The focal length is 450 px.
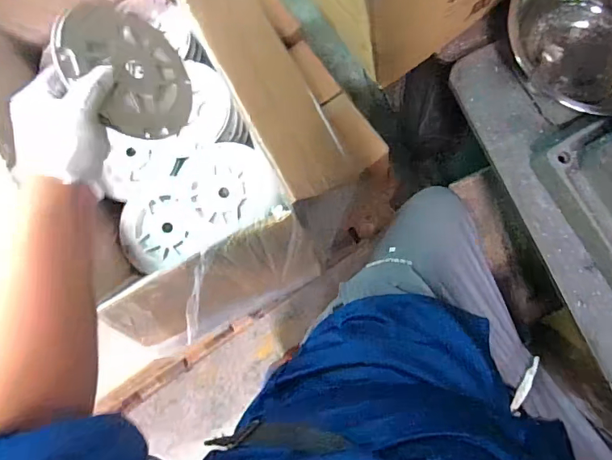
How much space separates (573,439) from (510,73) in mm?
498

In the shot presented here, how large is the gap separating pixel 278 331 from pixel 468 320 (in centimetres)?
76.7

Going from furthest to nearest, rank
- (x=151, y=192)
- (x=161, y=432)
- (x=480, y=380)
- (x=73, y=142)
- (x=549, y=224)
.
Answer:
1. (x=161, y=432)
2. (x=151, y=192)
3. (x=549, y=224)
4. (x=480, y=380)
5. (x=73, y=142)

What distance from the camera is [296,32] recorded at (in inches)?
30.04

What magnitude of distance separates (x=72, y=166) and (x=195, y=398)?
1059 millimetres

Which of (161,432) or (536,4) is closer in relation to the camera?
(536,4)

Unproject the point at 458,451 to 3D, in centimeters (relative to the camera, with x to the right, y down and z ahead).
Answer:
(11.9, 17.1, 34.3)

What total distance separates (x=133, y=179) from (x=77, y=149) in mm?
295

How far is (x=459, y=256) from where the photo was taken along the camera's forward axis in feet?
2.03

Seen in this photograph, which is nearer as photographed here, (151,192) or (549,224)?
(549,224)

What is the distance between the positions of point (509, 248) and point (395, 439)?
66.3 cm

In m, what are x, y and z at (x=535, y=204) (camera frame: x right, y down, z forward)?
(0.311, -0.034, 0.570)

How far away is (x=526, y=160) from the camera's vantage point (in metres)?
0.58

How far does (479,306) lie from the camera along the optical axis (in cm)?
58.5

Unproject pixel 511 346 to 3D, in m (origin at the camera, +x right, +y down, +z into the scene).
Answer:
(0.278, 0.157, 0.580)

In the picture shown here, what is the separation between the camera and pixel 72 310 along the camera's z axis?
40.7cm

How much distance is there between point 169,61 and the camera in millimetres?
512

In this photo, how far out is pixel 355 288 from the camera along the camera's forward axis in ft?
1.81

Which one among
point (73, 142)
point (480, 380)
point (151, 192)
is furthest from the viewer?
point (151, 192)

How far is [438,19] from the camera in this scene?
2.302 ft

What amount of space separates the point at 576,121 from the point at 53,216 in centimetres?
58.8

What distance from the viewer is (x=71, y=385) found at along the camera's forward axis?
15.72 inches

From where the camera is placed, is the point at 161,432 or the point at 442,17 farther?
the point at 161,432
